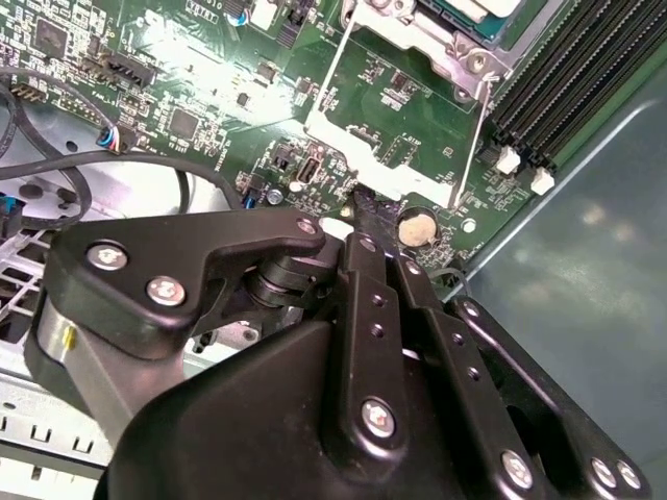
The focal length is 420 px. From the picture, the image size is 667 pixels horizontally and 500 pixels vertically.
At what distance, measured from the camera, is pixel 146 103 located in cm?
18.1

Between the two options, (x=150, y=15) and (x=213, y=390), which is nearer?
(x=213, y=390)

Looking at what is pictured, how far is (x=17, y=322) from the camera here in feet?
0.56

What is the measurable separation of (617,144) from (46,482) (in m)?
0.58

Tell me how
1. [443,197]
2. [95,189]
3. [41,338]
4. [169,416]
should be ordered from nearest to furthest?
[169,416] < [41,338] < [443,197] < [95,189]

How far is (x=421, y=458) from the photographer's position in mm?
68

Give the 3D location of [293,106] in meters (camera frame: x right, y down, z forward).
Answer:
(-0.017, -0.062, 0.181)

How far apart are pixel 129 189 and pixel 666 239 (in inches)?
9.42

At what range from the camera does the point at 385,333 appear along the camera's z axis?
0.08 metres

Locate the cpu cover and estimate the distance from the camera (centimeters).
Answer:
[365,160], 13.8 centimeters

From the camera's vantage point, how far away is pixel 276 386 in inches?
2.66

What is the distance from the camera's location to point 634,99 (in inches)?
6.81

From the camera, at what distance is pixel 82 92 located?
17.8cm

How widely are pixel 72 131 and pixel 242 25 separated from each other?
0.345ft

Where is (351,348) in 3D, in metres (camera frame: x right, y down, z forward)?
(0.004, 0.018, 0.075)

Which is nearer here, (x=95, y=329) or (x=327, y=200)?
(x=95, y=329)

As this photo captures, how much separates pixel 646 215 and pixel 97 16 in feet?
0.73

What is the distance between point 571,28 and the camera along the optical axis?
0.16m
